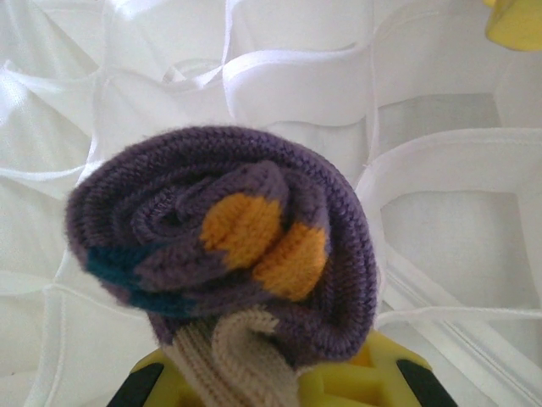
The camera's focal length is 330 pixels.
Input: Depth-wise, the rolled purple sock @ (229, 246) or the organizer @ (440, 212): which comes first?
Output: the rolled purple sock
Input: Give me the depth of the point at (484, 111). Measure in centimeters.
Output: 21.3 centimeters
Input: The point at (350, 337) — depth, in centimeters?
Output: 6.3 centimeters
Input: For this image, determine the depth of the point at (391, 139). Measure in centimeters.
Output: 22.3 centimeters
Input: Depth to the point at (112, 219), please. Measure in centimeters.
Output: 6.1 centimeters
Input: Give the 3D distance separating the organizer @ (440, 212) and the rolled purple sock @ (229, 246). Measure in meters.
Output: 0.182 meters
